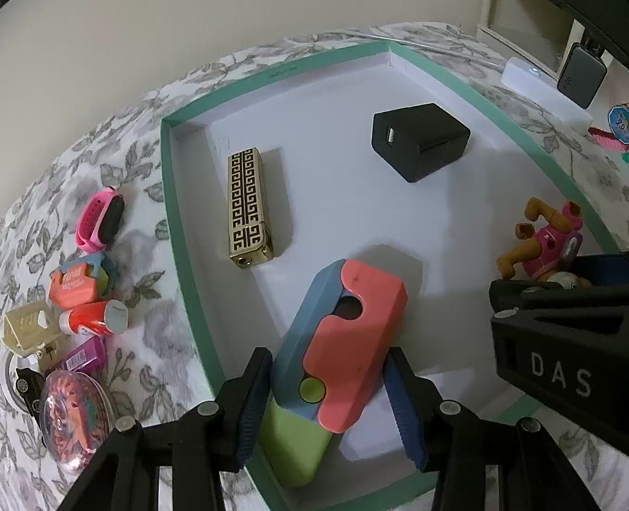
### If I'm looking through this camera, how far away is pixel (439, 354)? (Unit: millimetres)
It's 121 mm away.

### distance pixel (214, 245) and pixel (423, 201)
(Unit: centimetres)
I'd say 12.9 cm.

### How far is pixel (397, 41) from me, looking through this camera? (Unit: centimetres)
The depth is 28.5 cm.

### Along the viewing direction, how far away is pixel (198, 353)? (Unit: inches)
4.2 in.

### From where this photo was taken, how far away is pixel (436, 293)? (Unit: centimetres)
It's 13.5 cm away.

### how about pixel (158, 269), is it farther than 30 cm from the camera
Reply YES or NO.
NO

